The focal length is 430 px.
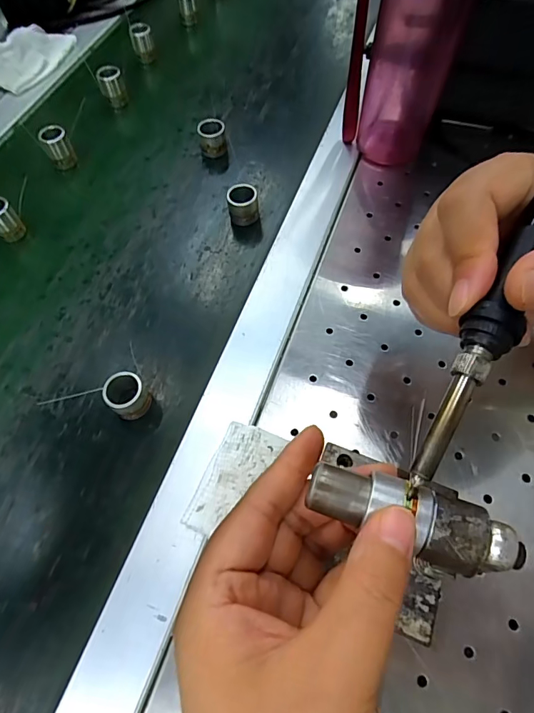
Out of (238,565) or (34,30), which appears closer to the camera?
(238,565)

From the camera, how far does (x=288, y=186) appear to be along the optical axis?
14.65 inches

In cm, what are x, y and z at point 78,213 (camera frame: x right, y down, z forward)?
(-16.5, -12.5, 37.5)

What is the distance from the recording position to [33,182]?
39.3 cm

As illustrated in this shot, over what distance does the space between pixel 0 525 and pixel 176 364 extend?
0.142 meters

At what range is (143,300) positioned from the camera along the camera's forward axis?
325 mm

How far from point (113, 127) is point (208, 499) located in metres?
0.399

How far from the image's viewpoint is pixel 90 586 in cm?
24.0

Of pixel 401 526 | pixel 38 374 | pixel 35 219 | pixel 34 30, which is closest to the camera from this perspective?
pixel 401 526

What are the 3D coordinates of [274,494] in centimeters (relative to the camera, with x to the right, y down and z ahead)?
(0.3, 5.6, 17.3)

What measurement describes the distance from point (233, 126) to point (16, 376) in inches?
11.73

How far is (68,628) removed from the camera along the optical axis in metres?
0.230

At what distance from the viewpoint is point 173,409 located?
283mm

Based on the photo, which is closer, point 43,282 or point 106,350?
point 106,350

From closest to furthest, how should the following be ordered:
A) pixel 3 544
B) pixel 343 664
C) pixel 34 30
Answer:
pixel 343 664 → pixel 3 544 → pixel 34 30

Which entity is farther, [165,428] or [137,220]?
[137,220]

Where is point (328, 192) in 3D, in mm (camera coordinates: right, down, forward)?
(51, -136, 358)

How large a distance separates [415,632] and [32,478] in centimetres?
23.5

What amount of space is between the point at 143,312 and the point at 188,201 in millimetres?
121

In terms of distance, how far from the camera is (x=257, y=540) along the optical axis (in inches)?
6.35

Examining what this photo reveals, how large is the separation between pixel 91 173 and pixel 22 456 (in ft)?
0.891

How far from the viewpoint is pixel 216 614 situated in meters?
0.141

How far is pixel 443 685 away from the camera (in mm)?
259
